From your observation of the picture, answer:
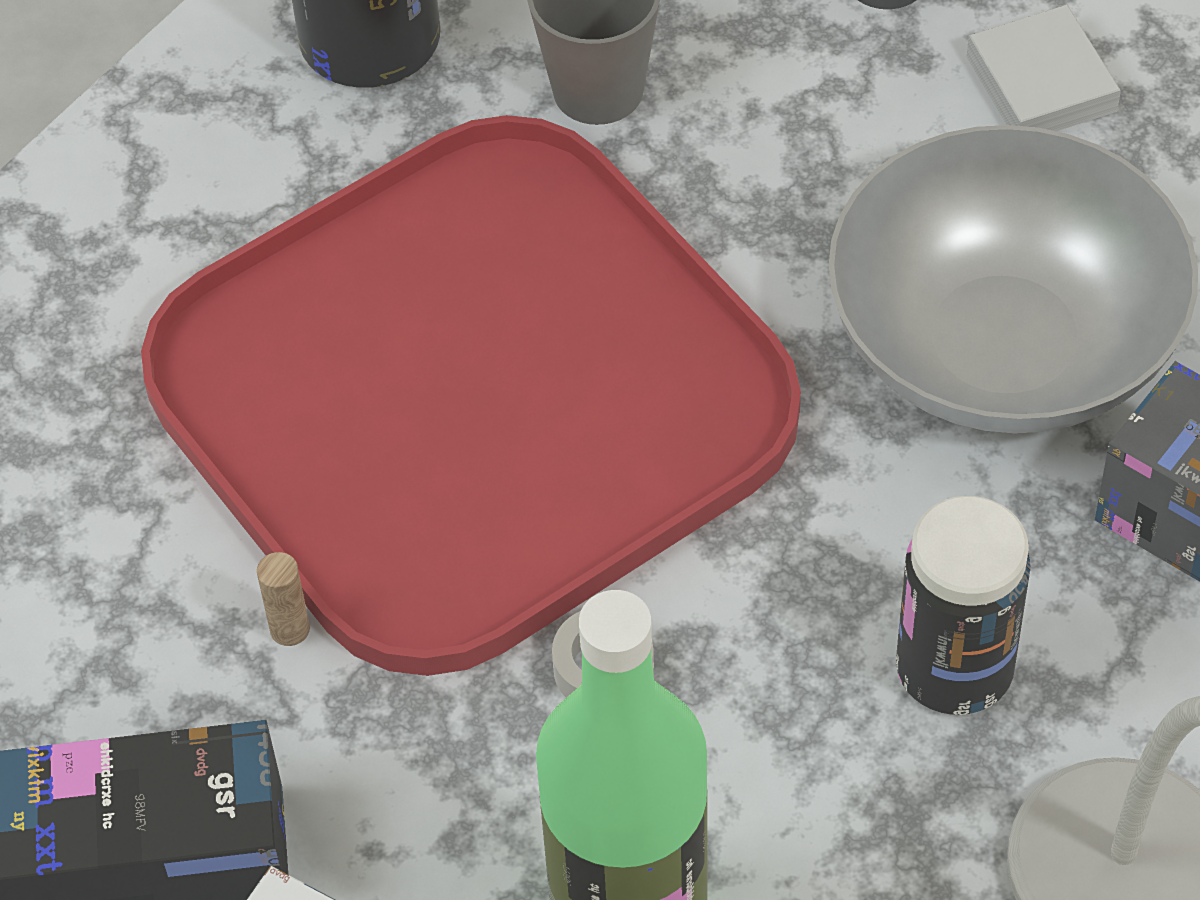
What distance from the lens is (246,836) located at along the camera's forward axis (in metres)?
1.528

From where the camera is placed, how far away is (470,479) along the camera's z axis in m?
1.721

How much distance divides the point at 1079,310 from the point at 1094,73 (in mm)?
160

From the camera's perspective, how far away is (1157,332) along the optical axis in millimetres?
1727

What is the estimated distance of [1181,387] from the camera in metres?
1.654

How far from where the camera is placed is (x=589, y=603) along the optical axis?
1328 mm

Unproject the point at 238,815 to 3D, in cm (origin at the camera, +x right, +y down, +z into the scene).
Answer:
(-17.4, 17.6, 153.5)

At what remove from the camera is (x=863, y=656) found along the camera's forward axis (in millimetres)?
1656

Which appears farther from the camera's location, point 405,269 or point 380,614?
point 405,269

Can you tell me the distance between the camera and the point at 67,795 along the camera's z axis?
1.544 metres

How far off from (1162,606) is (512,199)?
0.441 meters

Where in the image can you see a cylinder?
[283, 598]

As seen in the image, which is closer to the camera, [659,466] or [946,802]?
[946,802]

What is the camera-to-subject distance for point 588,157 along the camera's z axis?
1832 millimetres

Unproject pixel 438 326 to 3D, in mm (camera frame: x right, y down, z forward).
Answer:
(-90, -69, 1779)

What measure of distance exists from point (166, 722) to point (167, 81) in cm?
43.4

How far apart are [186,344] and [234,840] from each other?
0.354 metres

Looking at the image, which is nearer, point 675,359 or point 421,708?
point 421,708

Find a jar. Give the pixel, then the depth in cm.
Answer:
(962, 605), 154.8 cm
